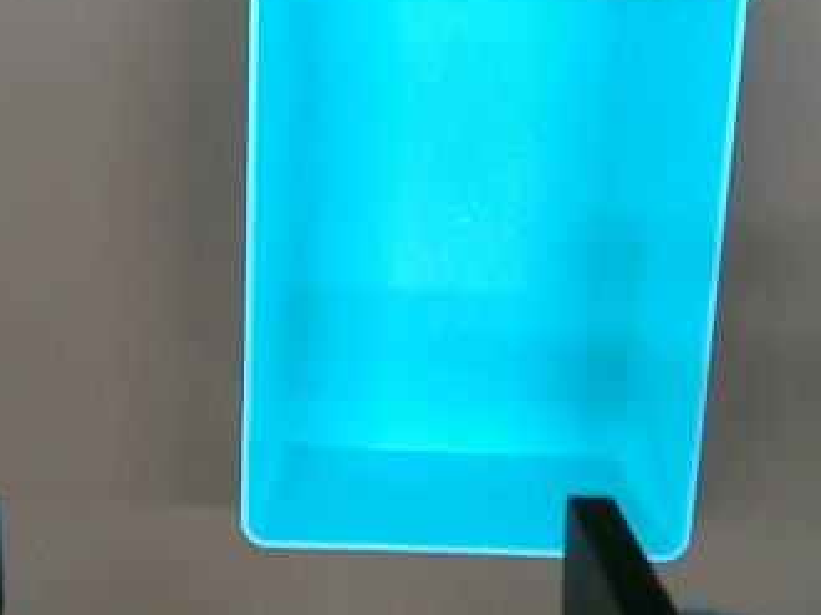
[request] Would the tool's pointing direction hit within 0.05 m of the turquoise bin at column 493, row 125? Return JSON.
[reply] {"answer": false}
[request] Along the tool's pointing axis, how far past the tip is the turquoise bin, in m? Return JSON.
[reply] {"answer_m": 0.409}
